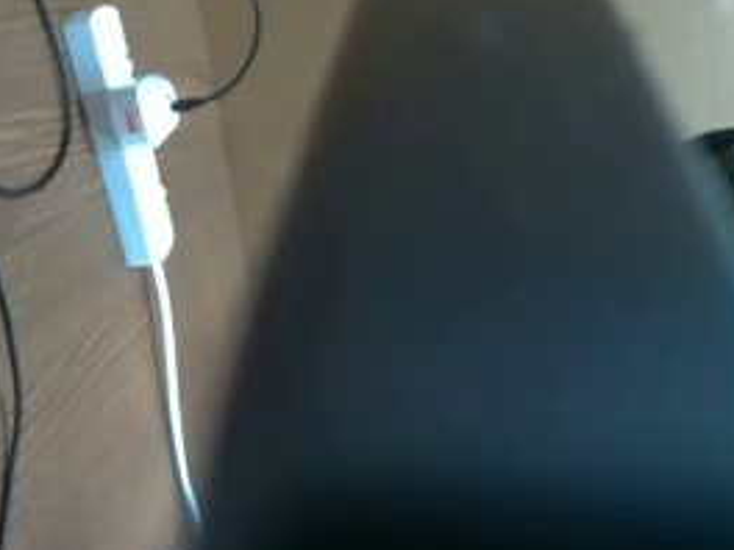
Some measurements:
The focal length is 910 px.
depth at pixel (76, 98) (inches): 26.5
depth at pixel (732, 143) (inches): 9.0
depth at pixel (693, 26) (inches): 38.3
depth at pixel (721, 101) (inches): 39.1
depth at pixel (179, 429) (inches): 32.1
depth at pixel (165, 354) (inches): 31.5
